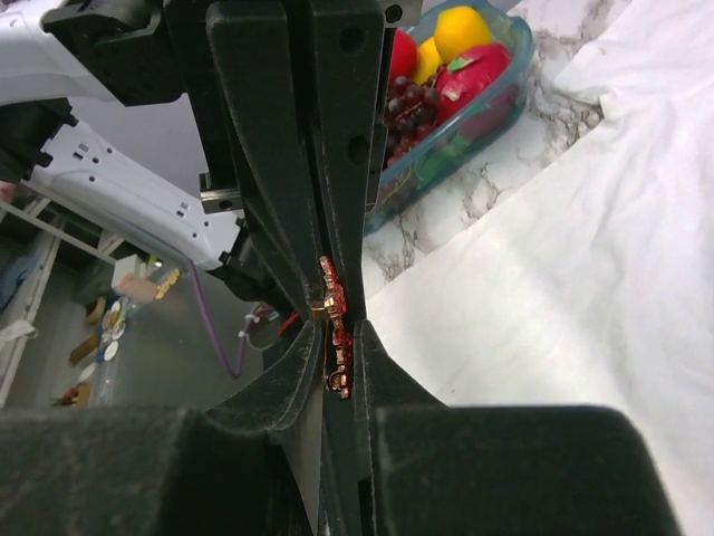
Query: What's the depth of the spot at (9, 242) in this frame, in cm? A rough figure will do. Just the number.
Result: 235
Query: Can you see whether the spot at (89, 41) or the spot at (534, 336) is farther from the camera?
Result: spot at (534, 336)
Query: The spot at (63, 44) — depth, in cm? A rough figure will do. Just the number.
Result: 24
Query: please estimate depth for the spot at (257, 194)
In cm, please. A rough figure will do. Just the number.
Result: 17
Query: what is distance of the spot at (12, 321) to the camera
In cm, please. A rough figure will do. Just the number.
Result: 197
Query: Let me know the depth of the spot at (16, 271). In cm, please. A rough figure will do. Just the number.
Result: 225
